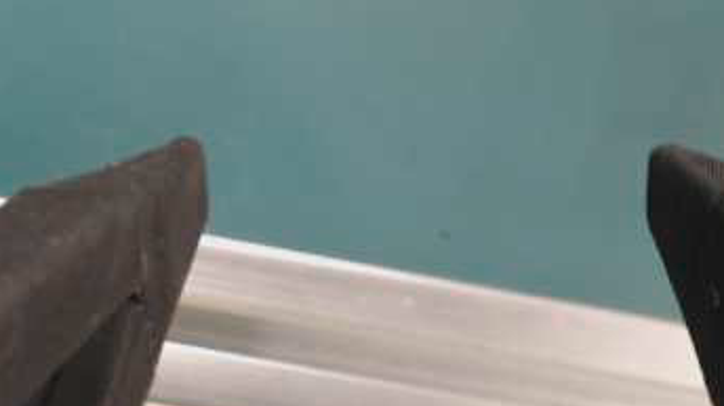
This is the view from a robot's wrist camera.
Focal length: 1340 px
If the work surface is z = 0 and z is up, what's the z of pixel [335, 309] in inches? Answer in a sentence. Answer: It's 1.2 in up.
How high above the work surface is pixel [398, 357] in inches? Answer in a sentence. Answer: It's 1.1 in up.
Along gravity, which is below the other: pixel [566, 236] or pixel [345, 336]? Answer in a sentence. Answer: Pixel [566, 236] is lower.
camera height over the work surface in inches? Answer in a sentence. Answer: It's 9.6 in up.
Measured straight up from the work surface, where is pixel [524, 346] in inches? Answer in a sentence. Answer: Its height is 1.2 in.
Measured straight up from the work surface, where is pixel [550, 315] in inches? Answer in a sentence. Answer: It's 1.2 in up.
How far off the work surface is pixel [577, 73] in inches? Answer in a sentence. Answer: Its height is 0.0 in.
